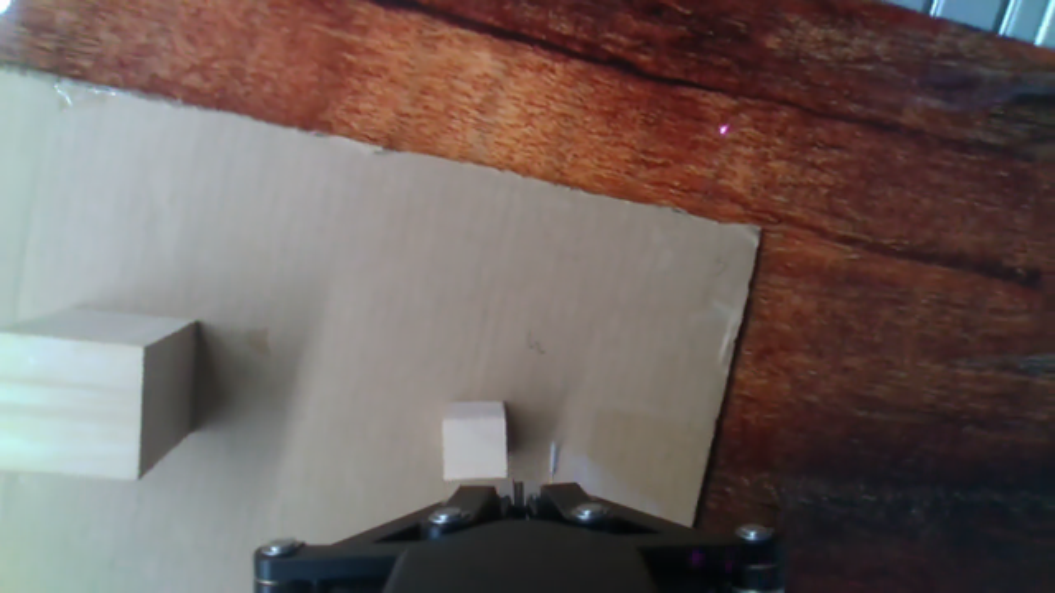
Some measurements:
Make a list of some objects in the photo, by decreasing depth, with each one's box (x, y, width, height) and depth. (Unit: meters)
brown cardboard sheet: [0, 72, 758, 519], 0.365 m
small wooden cube: [442, 402, 66, 79], 0.347 m
large wooden block: [0, 310, 195, 169], 0.302 m

